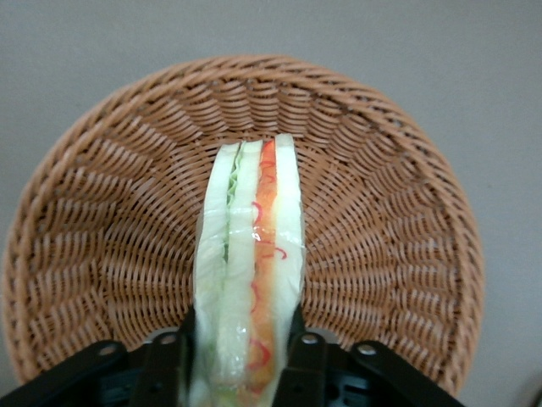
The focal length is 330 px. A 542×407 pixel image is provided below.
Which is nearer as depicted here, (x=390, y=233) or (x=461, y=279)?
(x=461, y=279)

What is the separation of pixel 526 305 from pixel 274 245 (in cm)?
25.6

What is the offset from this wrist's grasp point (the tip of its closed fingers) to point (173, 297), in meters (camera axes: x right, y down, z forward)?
(-0.061, 0.013, 0.076)

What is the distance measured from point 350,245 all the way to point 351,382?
14.5cm

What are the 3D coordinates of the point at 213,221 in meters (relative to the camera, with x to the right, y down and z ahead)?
(-0.028, 0.006, 0.153)

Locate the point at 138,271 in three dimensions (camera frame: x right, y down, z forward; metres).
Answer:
(-0.097, 0.046, 0.237)

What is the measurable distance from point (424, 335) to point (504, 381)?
0.122 meters

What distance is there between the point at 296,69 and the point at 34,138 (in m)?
0.197

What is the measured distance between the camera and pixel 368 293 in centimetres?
24.9

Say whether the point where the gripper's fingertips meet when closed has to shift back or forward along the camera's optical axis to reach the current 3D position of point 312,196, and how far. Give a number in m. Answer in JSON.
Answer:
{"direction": "forward", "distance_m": 0.075}

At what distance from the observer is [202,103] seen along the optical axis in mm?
203

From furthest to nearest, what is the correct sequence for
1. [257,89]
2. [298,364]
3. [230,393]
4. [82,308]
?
1. [82,308]
2. [257,89]
3. [230,393]
4. [298,364]

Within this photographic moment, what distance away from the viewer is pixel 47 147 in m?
0.239

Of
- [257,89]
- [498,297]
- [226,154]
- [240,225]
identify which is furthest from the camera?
[498,297]

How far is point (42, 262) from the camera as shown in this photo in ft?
0.658

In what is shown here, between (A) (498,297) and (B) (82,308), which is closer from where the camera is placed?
(B) (82,308)

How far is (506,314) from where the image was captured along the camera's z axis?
27.4cm

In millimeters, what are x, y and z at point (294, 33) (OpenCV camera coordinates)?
(16, -131, 245)

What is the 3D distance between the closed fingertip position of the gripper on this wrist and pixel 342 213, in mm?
110

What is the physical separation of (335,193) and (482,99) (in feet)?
0.471

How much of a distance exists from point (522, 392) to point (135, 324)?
323 mm

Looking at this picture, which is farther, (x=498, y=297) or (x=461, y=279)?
(x=498, y=297)

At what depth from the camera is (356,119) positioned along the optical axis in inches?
7.93

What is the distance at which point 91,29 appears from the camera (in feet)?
0.773

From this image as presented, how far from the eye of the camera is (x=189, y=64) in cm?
18.5

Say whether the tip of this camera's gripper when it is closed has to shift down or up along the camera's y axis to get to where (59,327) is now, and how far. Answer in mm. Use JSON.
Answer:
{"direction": "down", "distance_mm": 26}

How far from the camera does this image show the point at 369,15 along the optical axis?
248mm
